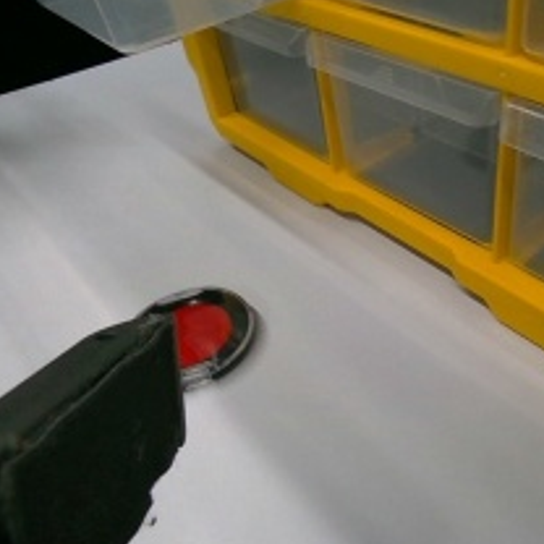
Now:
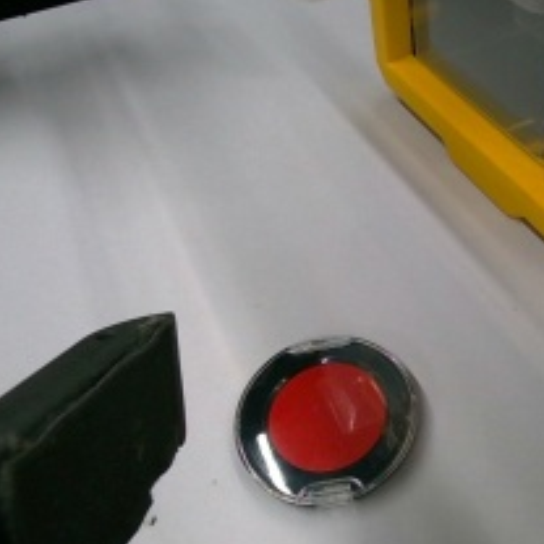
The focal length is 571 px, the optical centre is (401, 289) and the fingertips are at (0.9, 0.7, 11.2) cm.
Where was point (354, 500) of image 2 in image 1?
[212, 378]
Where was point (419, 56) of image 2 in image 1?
[242, 112]
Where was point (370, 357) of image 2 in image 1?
[219, 298]
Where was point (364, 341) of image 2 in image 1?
[213, 289]
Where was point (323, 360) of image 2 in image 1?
[185, 305]
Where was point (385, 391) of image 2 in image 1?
[231, 315]
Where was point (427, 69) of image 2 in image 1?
[250, 120]
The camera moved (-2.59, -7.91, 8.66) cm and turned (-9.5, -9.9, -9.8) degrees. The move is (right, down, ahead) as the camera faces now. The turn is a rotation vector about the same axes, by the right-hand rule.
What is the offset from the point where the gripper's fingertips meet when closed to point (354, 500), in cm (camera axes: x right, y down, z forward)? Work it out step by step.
In image 1: (212, 378)
Lens distortion: small
Without the rotation = (212, 378) rotated by (9.5, 9.9, 9.8) degrees = (314, 258)
Shift in y = 258 − 500 = -242 px
Pixels from centre = 258 − 289 = -31 px
Depth = (focal length × move down − pixels from centre × move ahead) / shift = (571 × (-7.91) − (-31) × 8.66) / (-242) = (-4516.61 − (-268.46)) / (-242) = -4248.15 / (-242) = 17.6 cm
Right of the camera = (x − centre x) × depth / focal length = (354 − 401) × 17.6 / 571 = -1.4 cm
Down from the camera = (y − centre y) × depth / focal length = (500 − 289) × 17.6 / 571 = 6.5 cm
Offset = (right, down, depth) − fingertips = (-1.4, 6.5, 17.6) − (0.9, 0.7, 11.2) = (-2.3, 5.8, 6.4) cm
Between the fingers? no
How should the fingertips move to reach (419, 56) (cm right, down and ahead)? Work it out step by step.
In image 1: (242, 112)
Lens distortion: small
Without the rotation = (242, 112) rotated by (9.5, 9.9, 9.8) degrees = (378, -9)
Shift in y = -9 − 56 = -65 px
Pixels from centre = -9 − 289 = -298 px
Depth = (focal length × move down − pixels from centre × move ahead) / shift = (571 × (-7.91) − (-298) × 8.66) / (-65) = (-4516.61 − (-2580.68)) / (-65) = -1935.93 / (-65) = 29.8 cm
Right of the camera = (x − centre x) × depth / focal length = (419 − 401) × 29.8 / 571 = 0.9 cm
Down from the camera = (y − centre y) × depth / focal length = (56 − 289) × 29.8 / 571 = -12.2 cm
Offset = (right, down, depth) − fingertips = (0.9, -12.2, 29.8) − (0.9, 0.7, 11.2) = (0.0, -12.9, 18.6) cm
Between the fingers? no
